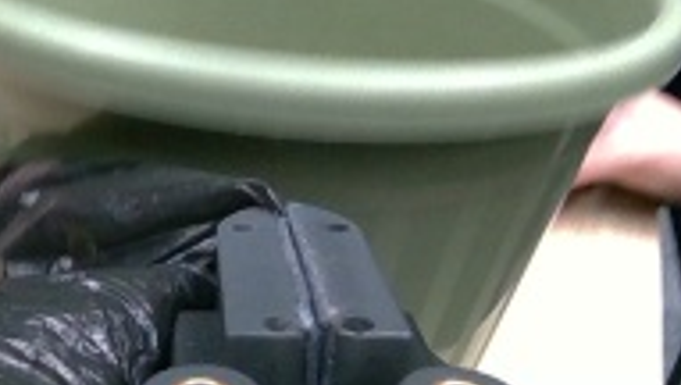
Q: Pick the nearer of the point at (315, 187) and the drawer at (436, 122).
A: This photo doesn't show any drawer.
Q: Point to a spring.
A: I can't spot any spring.
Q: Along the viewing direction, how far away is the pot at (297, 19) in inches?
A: 13.3 inches
